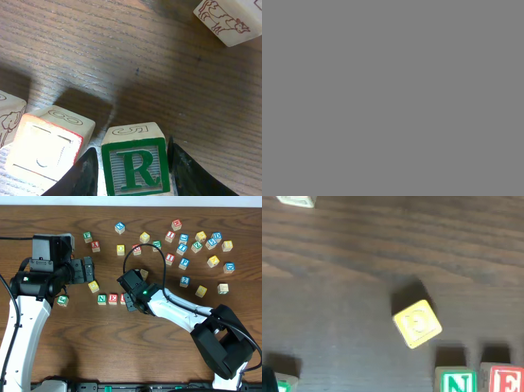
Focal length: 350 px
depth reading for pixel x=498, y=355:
313 mm.
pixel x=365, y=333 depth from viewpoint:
309 mm.
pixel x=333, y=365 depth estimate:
306 mm.
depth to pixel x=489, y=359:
313 mm.
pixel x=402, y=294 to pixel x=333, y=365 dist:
83 mm.
